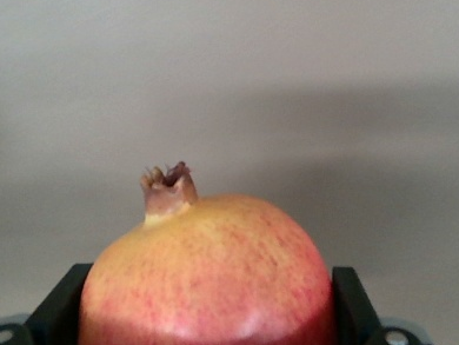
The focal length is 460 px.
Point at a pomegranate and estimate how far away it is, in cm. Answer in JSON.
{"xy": [206, 303], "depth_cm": 11.5}
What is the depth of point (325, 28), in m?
0.271
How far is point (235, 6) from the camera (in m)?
0.269
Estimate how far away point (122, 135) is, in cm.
28.2
